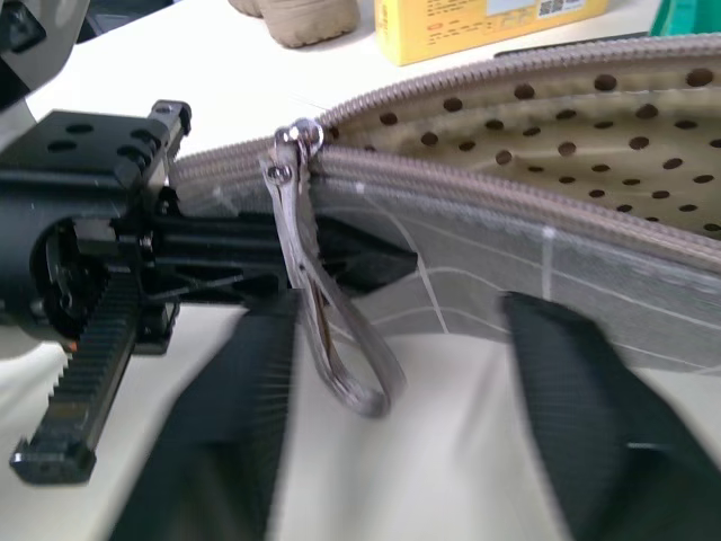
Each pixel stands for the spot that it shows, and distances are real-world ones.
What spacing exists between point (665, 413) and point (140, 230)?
0.353 feet

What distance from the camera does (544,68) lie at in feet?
0.273

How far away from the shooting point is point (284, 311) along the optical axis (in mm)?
94

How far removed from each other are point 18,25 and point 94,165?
0.045 metres

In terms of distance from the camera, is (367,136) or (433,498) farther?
(433,498)

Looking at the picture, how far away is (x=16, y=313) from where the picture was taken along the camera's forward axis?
94mm

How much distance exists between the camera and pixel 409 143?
0.323ft

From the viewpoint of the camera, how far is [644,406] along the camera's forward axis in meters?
0.065

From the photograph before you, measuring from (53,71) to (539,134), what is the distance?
124 mm

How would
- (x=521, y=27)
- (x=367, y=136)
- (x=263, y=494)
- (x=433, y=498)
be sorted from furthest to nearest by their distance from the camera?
(x=521, y=27) > (x=433, y=498) > (x=367, y=136) > (x=263, y=494)

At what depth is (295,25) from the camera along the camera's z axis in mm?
428

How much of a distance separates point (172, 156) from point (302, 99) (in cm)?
28.5

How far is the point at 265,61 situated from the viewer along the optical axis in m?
0.444

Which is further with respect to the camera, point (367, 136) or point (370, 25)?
point (370, 25)

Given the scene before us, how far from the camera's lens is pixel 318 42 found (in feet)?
1.511

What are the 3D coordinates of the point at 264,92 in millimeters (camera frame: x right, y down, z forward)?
(-81, -159, 397)

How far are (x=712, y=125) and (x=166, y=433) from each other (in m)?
0.115

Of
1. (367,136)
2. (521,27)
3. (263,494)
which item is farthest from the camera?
(521,27)

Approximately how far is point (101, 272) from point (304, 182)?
6.0 cm

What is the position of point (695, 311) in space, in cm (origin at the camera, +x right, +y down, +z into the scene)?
(7.3, 0.9, 9.4)

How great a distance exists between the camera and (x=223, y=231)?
107 millimetres

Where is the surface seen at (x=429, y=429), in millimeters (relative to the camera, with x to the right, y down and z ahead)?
(29, 62, 171)

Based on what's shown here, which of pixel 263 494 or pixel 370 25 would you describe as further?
pixel 370 25
